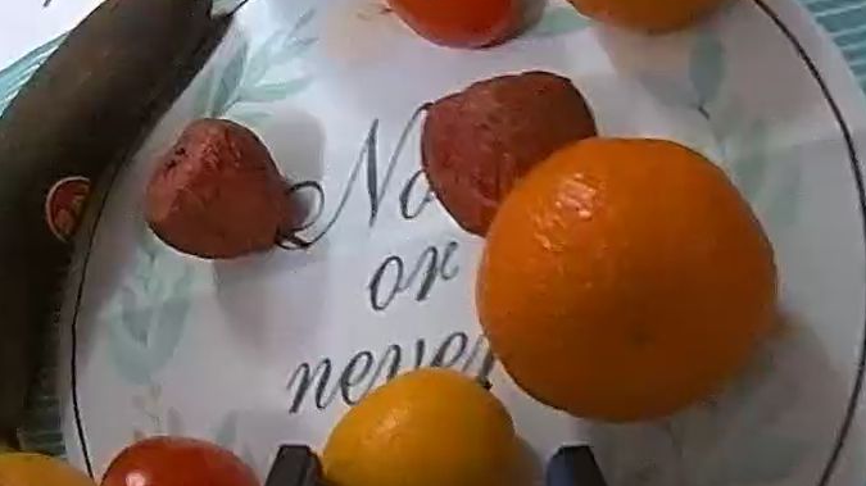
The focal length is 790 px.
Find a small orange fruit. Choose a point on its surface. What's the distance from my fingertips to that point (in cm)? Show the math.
Where the fingertips would meet: at (439, 478), depth ≈ 12.9 cm
Small orange fruit: at (625, 286), depth ≈ 10.4 cm
Forward = object depth - fingertip depth = 10.4 - 12.9 = -2.5 cm
Right of the fingertips ≈ 2.5 cm
Down from the fingertips ≈ -3.3 cm
Distance = √(forward² + right² + down²) = √((-2.5)² + 2.5² + (-3.3)²) = 4.8 cm
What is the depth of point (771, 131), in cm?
13.8
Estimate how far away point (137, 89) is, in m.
0.194
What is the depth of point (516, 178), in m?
0.130
